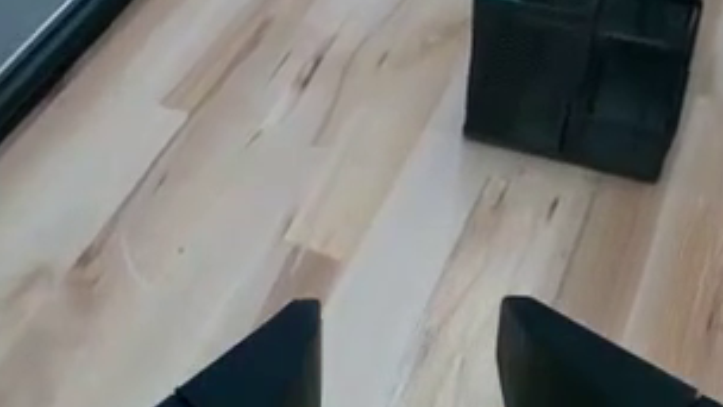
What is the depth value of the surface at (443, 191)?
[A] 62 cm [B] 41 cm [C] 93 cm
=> [B]
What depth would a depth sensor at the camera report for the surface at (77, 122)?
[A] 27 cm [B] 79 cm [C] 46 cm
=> [C]
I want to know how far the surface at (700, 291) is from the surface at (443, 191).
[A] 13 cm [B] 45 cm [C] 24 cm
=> [A]
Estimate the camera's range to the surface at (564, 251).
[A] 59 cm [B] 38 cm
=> [B]
